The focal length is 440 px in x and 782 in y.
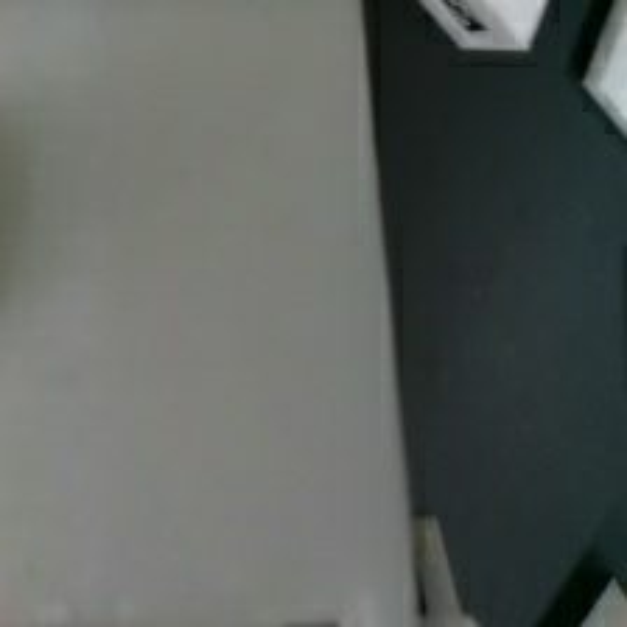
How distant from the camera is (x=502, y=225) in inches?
8.03

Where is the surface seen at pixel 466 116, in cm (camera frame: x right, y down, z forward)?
(6.5, -4.8, 19.5)

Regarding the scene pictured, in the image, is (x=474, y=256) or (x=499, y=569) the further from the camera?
(x=499, y=569)

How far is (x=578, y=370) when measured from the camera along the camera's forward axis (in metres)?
0.218

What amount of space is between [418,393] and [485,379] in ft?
0.108

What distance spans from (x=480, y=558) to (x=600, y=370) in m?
0.080

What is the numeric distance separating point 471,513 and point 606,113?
0.123 m

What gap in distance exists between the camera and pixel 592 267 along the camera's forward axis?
0.687 ft

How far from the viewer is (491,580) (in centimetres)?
23.6

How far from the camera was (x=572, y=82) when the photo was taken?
0.195 metres

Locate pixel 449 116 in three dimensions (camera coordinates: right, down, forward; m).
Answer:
(0.058, -0.048, 0.195)

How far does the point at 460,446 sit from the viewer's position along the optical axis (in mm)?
222

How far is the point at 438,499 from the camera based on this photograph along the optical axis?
0.743 feet

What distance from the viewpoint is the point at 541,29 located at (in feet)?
0.627

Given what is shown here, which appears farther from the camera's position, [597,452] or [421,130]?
[597,452]

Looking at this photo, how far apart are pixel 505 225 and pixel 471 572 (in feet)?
0.344

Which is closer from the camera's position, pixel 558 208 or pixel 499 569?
pixel 558 208

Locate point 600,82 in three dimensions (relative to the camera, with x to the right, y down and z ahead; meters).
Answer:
(0.122, -0.055, 0.191)

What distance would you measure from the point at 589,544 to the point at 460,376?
93 millimetres

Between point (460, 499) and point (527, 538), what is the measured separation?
0.040 metres

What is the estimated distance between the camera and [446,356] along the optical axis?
213 mm
